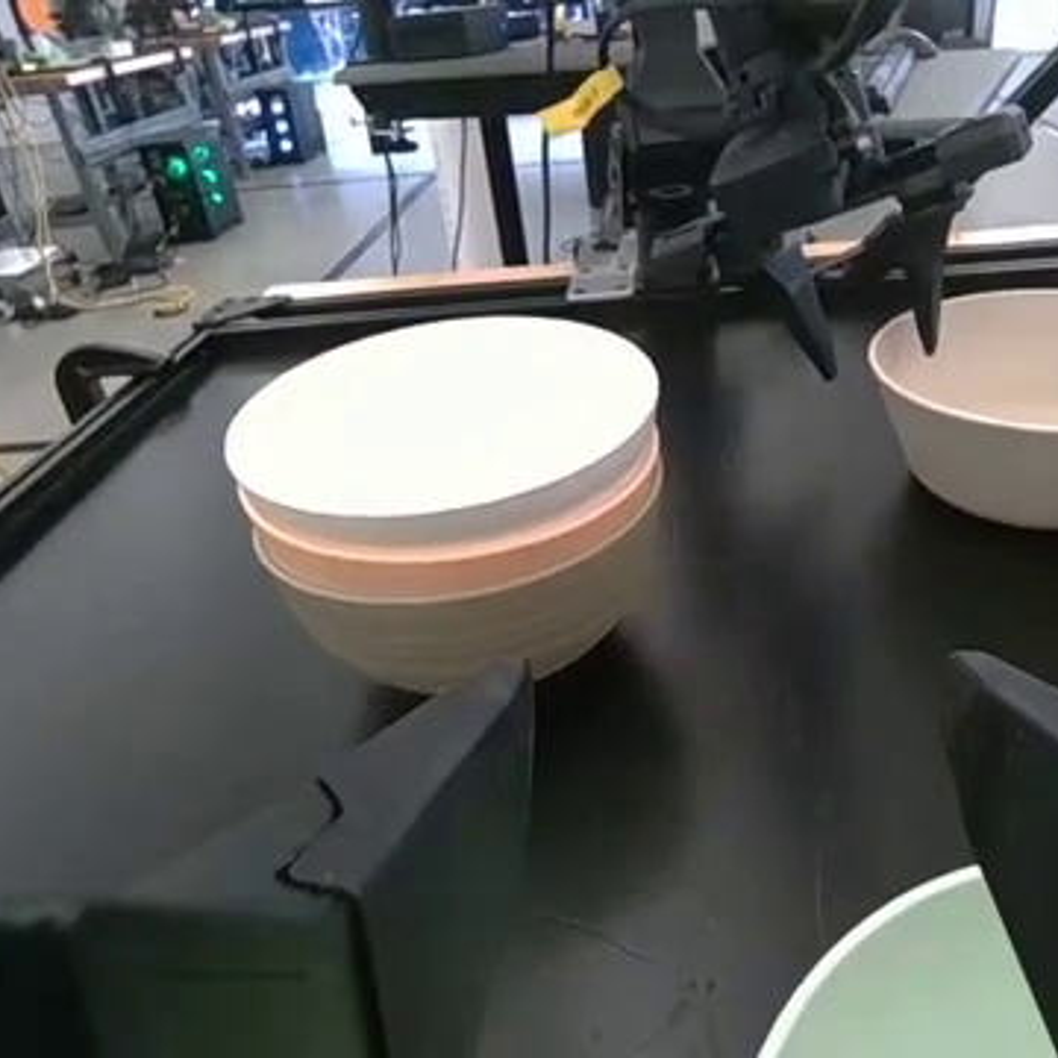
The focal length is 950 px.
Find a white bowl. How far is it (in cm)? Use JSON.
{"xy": [430, 439], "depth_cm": 34.3}
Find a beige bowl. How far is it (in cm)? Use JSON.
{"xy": [1024, 454], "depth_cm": 38.9}
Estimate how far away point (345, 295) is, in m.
0.812
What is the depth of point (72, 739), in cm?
37.5
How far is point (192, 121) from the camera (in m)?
4.930
